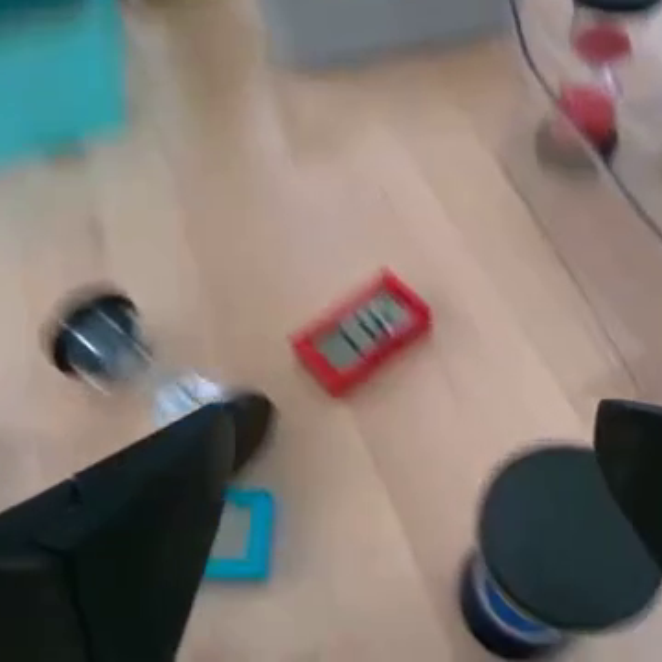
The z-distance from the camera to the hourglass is 145 mm.
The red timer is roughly 37 mm across.
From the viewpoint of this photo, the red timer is 287 mm away.
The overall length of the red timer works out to 65 mm.
